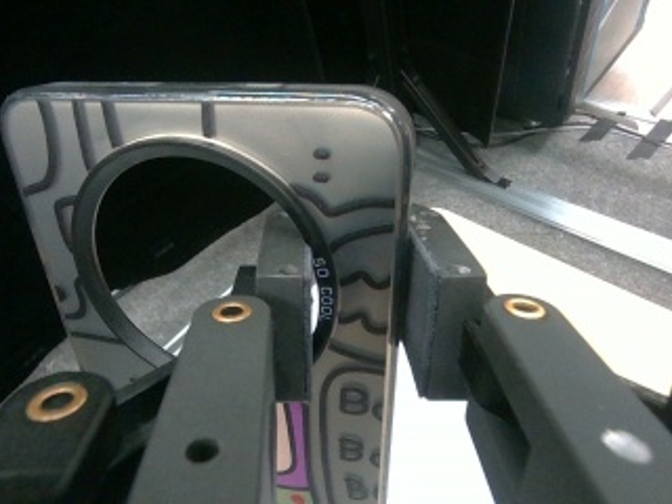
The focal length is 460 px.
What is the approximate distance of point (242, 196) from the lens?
124.3 cm

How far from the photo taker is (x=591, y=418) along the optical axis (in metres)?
0.053

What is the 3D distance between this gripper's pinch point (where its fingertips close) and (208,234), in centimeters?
116.5

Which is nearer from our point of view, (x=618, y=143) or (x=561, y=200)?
(x=561, y=200)

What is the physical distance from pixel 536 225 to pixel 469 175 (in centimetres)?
26.8

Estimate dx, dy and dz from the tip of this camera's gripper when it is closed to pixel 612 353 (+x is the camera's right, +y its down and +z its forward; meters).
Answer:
(0.190, 0.065, 0.215)

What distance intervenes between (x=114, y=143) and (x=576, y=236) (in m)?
1.299

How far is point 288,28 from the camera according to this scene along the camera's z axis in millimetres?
1084

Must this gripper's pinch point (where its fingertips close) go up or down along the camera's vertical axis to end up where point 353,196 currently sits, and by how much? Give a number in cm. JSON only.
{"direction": "up", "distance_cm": 1.7}

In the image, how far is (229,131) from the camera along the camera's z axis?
0.087 meters

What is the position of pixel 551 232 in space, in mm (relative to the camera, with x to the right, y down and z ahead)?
(569, -53, 1228)

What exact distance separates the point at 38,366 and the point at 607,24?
1824 millimetres

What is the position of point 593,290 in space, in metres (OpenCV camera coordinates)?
(0.200, 0.030, 0.362)

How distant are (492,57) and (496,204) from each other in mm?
400

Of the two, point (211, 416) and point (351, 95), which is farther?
point (351, 95)

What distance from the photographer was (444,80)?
50.33 inches

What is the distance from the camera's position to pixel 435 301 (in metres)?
0.081

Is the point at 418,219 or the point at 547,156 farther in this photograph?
the point at 547,156

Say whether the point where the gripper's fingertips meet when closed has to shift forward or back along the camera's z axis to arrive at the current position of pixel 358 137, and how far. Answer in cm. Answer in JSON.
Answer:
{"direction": "back", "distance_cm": 2.8}

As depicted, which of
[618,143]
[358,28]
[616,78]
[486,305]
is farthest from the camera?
[616,78]

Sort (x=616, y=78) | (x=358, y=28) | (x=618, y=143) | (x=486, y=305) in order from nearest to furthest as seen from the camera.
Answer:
1. (x=486, y=305)
2. (x=358, y=28)
3. (x=618, y=143)
4. (x=616, y=78)

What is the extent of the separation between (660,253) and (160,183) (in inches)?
47.53

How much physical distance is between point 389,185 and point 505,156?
146.2 centimetres

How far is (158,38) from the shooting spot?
0.891 m

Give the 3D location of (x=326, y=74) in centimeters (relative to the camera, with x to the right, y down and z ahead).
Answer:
(-2.7, -48.9, 125.6)

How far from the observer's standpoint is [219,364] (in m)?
0.062

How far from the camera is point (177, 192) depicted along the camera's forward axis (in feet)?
3.594
